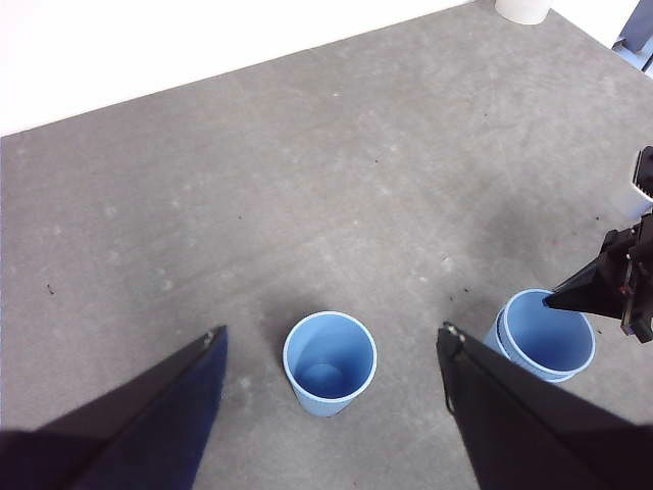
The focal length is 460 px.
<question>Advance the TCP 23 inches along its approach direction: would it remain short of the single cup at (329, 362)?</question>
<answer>no</answer>
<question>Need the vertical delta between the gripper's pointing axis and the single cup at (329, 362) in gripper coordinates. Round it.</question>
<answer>Go 9 inches down.</answer>
